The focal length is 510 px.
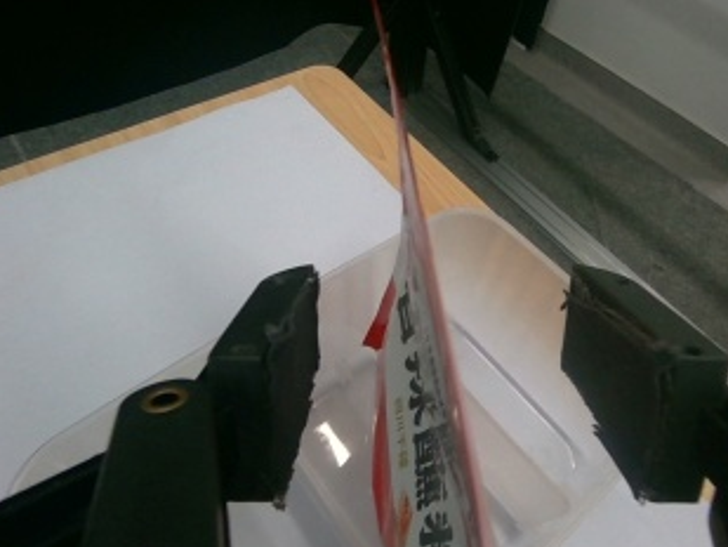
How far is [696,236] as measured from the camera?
122.6 centimetres

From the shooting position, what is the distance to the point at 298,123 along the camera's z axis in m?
0.43

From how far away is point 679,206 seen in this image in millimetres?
1283

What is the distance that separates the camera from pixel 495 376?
30.4cm

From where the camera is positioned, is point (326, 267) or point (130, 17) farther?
point (130, 17)

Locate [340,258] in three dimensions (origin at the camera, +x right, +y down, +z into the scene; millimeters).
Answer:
(-15, -11, 356)

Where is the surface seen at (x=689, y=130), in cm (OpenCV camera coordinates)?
(92.1, -40.4, 138.2)

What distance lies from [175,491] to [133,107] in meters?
1.49

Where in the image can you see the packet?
(420, 394)

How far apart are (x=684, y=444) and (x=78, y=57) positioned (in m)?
1.44

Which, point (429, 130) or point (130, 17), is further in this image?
point (429, 130)

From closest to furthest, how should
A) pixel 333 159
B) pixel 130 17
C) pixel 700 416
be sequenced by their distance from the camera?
pixel 700 416 < pixel 333 159 < pixel 130 17

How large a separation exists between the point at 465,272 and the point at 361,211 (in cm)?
12.0

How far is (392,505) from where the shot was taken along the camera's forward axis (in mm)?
193

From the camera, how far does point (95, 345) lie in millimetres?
310

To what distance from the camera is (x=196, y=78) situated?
4.658 ft

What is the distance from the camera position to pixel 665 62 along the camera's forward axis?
135.6 cm

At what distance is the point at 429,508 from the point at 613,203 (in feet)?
4.29
